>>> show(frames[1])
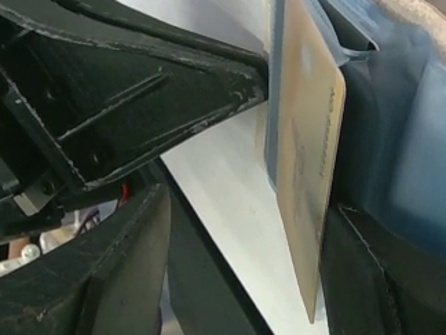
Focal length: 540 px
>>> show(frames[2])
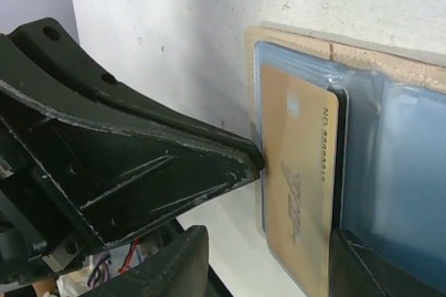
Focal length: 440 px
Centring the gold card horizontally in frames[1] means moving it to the left.
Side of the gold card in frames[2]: right.
